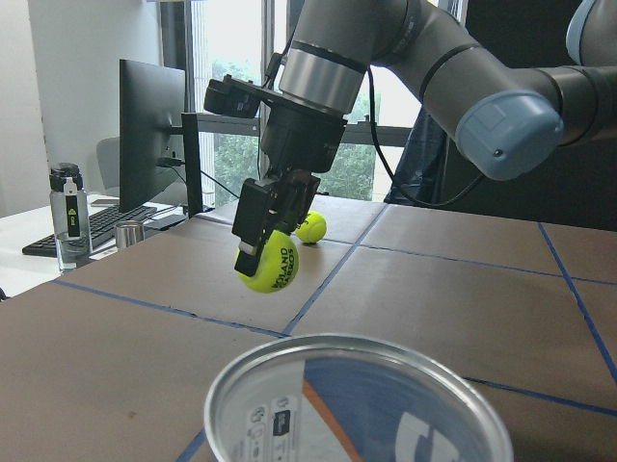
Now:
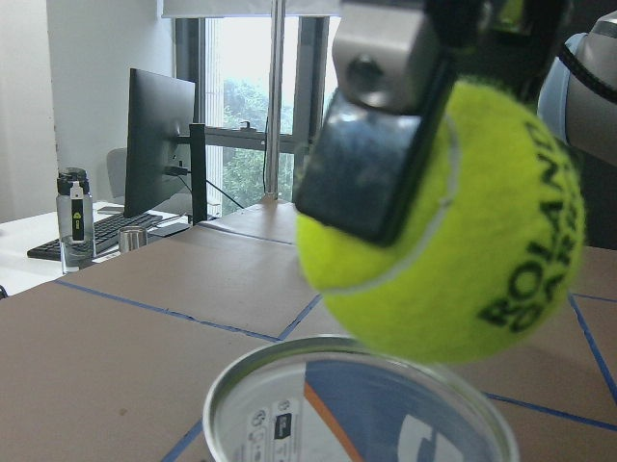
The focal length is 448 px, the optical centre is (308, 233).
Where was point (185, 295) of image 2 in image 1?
[186, 290]
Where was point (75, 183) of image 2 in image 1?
[68, 179]
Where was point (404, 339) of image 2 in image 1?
moved
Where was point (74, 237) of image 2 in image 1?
[70, 233]
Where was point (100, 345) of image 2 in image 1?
[104, 346]
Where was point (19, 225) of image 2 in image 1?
[12, 221]
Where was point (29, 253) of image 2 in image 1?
[24, 250]
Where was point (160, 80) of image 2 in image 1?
[150, 70]
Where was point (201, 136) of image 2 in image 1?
[193, 126]
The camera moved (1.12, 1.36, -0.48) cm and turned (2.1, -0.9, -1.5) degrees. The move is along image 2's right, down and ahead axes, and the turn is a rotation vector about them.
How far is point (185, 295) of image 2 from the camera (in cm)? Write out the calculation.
Same point in image 1: (186, 290)
Lens distortion: small
Corrected for the turn = (186, 290) rotated by (-2.1, 0.9, 1.5) degrees = (191, 303)
Shift in y = 303 - 295 = 8 px, too small to triangulate
Depth by eye ≈ 70.5 cm
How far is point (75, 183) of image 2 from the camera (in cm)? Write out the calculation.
Same point in image 1: (68, 179)
Lens distortion: small
Corrected for the turn = (68, 179) rotated by (-2.1, 0.9, 1.5) degrees = (79, 190)
Shift in y = 190 - 183 = 7 px, too small to triangulate
Depth by eye ≈ 92.8 cm
